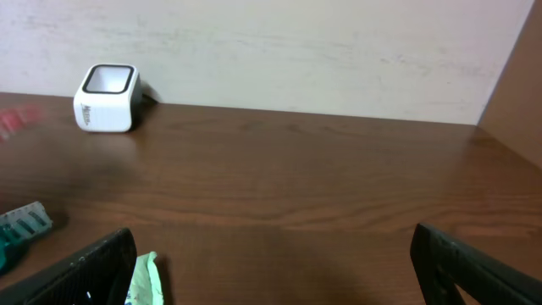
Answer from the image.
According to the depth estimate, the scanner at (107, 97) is 456 mm from the camera.
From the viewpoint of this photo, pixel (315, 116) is 635 mm away.
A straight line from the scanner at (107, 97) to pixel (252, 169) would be 273 mm long.
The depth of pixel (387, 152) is 519 mm.
